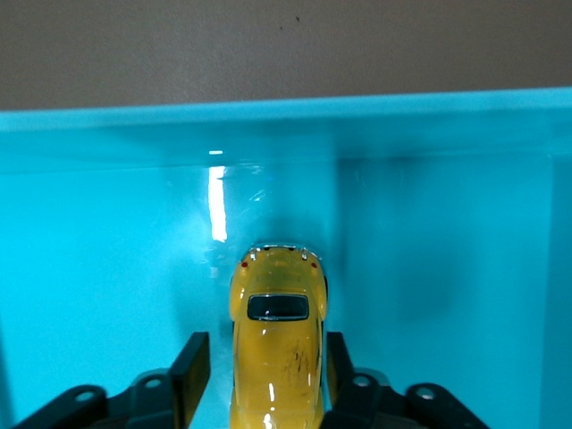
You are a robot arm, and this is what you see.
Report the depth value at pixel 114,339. About 7.2 in
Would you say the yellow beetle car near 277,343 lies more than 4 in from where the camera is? Yes
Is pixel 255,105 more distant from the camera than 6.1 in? No
